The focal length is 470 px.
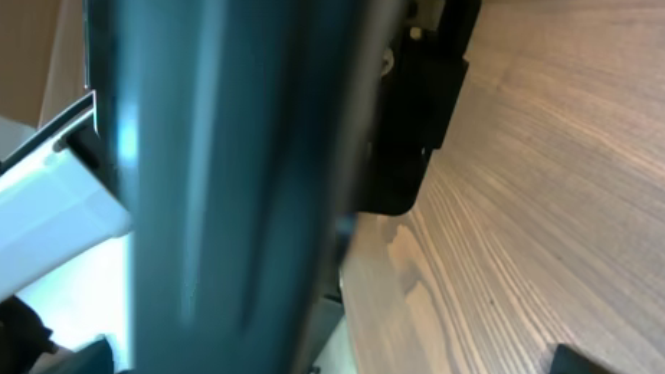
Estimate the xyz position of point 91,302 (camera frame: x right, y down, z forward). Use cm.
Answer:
(-132.4, 63.6, 253.7)

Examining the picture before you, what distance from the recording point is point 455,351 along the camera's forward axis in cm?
45.5

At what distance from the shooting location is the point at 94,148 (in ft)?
0.687

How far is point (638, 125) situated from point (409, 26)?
295mm

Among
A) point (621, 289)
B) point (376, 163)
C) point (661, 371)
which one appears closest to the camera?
point (376, 163)

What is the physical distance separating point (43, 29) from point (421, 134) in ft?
2.714

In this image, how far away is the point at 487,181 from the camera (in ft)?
1.673

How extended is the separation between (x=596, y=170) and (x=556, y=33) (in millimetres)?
190

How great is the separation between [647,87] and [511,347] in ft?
0.758

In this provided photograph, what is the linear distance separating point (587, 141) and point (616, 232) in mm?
92

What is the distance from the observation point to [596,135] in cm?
38.4

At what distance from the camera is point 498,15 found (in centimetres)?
63.0

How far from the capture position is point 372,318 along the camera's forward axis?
0.660 metres

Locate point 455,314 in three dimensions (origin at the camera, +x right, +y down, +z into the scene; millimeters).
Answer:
(126, 131, 478)

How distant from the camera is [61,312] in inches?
100.47

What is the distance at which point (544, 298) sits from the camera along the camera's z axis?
0.372 metres

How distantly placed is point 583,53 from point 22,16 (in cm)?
81.5

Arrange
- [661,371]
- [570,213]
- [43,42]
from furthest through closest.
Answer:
[43,42], [570,213], [661,371]

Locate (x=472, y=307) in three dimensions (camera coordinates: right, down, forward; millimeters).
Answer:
(137, 117, 453)

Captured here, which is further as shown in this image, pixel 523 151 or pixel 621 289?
pixel 523 151

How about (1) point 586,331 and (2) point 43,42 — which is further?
(2) point 43,42

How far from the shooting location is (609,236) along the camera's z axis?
13.23 inches

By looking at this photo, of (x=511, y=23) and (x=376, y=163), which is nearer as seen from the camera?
(x=376, y=163)
